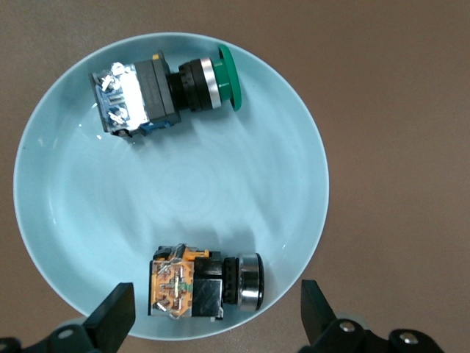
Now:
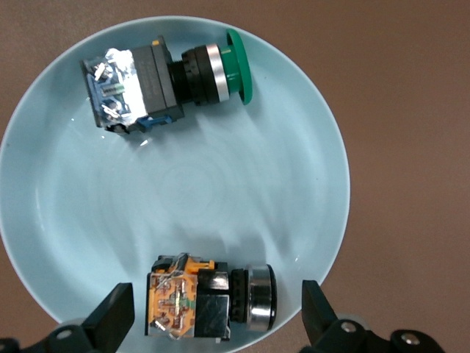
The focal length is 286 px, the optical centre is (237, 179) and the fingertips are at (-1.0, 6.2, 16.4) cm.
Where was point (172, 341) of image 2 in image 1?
[172, 320]
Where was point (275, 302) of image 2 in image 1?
[262, 285]
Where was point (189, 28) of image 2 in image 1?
[184, 42]
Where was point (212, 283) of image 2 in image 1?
[207, 269]
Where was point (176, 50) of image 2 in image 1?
[174, 62]
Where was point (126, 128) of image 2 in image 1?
[129, 132]
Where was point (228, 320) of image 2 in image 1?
[221, 301]
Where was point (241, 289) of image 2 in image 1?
[232, 274]
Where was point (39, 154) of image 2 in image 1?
[51, 155]
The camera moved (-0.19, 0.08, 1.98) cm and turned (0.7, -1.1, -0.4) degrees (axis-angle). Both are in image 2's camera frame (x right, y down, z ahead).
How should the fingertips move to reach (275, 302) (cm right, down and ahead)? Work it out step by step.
Match in image 1: (262, 285)
Lens distortion: small
Without the rotation = (262, 285) rotated by (-0.7, 1.1, 0.4) degrees = (267, 289)
Parallax in y = 289 - 302 = -13 px
Pixels from centre = 289 - 179 = 110 px
Depth = (focal length * move down - pixels from centre * move ahead) / parallax = (286 * 0.08 - 110 * 1.98) / (-13) = (22.88 - 217.8) / (-13) = -194.92 / (-13) = 15.0 cm
Right of the camera = (x - centre x) * depth / focal length = (275 - 237) * 15.0 / 286 = 2.0 cm
Down from the camera = (y - centre y) * depth / focal length = (302 - 179) * 15.0 / 286 = 6.5 cm
From the fingertips = (right, down, depth) - fingertips = (2.0, 6.5, 15.0) - (-1.0, 6.2, 16.4) = (3.0, 0.3, -1.4) cm
Between the fingers? maybe
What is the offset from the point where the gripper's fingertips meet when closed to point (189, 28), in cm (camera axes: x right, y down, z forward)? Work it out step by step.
Match in image 1: (184, 42)
Lens distortion: small
Without the rotation = (184, 42) rotated by (-0.7, 1.1, 0.4) degrees = (191, 46)
Parallax in y = 46 - 28 = 18 px
Pixels from centre = 46 - 179 = -133 px
Depth = (focal length * move down - pixels from centre * move ahead) / parallax = (286 * 0.08 - (-133) * 1.98) / 18 = (22.88 - (-263.34)) / 18 = 286.22 / 18 = 15.9 cm
Right of the camera = (x - centre x) * depth / focal length = (189 - 237) * 15.9 / 286 = -2.7 cm
Down from the camera = (y - centre y) * depth / focal length = (28 - 179) * 15.9 / 286 = -8.4 cm
From the fingertips = (right, down, depth) - fingertips = (-2.7, -8.4, 15.9) - (-1.0, 6.2, 16.4) = (-1.7, -14.6, -0.5) cm
Between the fingers? no
